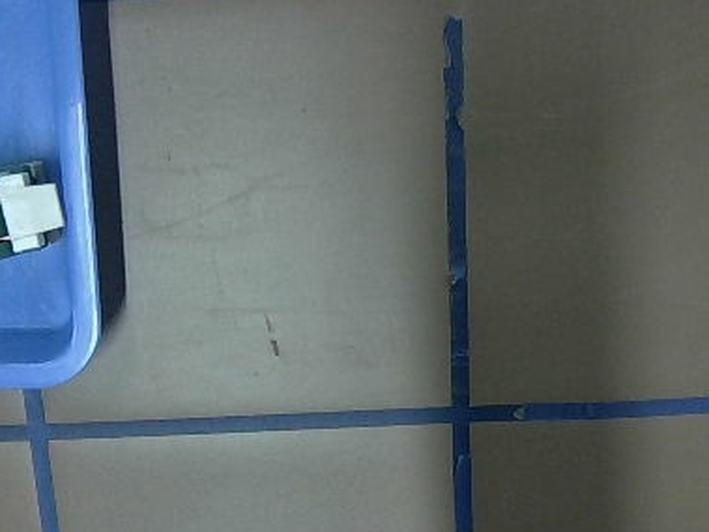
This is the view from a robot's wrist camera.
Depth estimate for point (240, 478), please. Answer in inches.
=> Somewhere near 19.8 inches.
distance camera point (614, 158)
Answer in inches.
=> It's roughly 17.9 inches from the lens.
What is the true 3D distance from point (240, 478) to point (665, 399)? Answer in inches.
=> roughly 9.7 inches
